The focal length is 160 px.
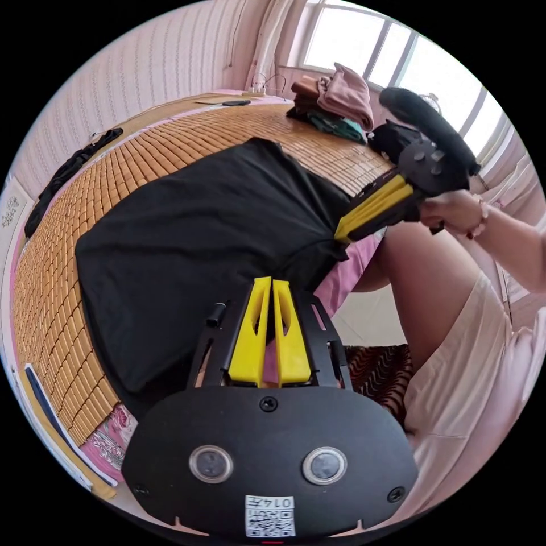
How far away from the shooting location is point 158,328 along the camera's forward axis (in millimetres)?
150

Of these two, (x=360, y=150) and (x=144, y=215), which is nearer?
(x=144, y=215)

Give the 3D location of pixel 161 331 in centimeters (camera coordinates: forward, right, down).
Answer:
(14.9, -12.9, 6.0)

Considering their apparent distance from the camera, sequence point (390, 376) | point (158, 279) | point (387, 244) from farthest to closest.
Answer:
point (387, 244)
point (390, 376)
point (158, 279)

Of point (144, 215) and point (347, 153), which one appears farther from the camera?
point (347, 153)

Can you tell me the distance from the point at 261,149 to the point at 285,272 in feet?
1.07

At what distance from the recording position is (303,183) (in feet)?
0.93

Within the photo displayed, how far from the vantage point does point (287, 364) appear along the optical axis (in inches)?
2.55

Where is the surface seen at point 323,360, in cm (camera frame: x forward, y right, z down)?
(6.5, 2.2, 3.7)

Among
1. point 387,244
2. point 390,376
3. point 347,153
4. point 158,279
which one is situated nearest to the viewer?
point 158,279

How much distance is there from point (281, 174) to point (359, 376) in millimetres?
478

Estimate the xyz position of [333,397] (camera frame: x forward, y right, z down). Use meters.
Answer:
(0.047, 0.021, 0.043)

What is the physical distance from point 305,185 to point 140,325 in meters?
0.35

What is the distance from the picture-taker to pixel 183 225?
0.20 meters

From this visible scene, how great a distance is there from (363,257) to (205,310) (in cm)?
26.8

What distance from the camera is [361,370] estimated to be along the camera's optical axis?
0.31 meters

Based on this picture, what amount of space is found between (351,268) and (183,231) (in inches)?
10.32

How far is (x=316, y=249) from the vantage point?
22.6 centimetres

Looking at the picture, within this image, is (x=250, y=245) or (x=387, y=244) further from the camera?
(x=387, y=244)

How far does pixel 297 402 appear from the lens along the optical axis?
0.05 meters

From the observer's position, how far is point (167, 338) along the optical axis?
0.15 m

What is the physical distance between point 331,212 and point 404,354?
317 millimetres

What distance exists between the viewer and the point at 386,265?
0.32 m
